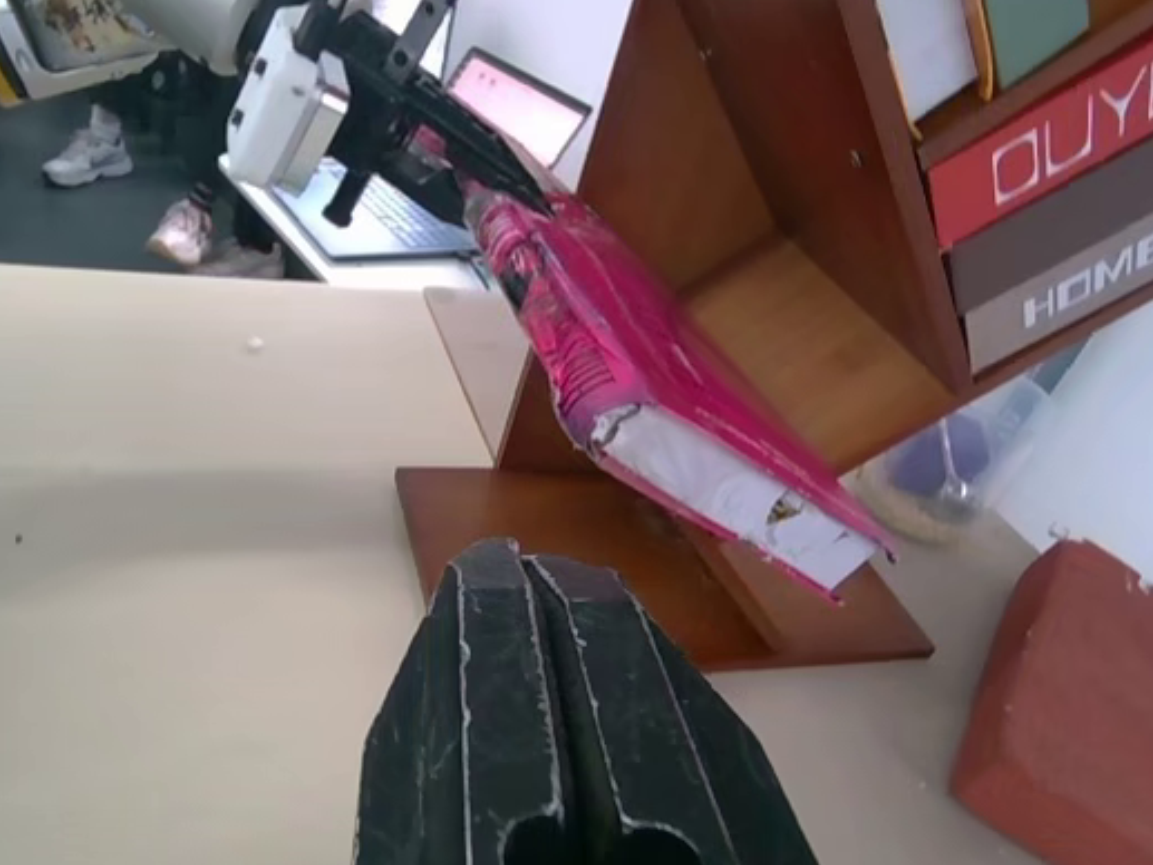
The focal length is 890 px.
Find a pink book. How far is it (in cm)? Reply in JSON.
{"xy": [647, 393], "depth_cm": 25.6}
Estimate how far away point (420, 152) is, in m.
0.344
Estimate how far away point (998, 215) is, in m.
0.313
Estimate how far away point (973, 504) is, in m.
0.587
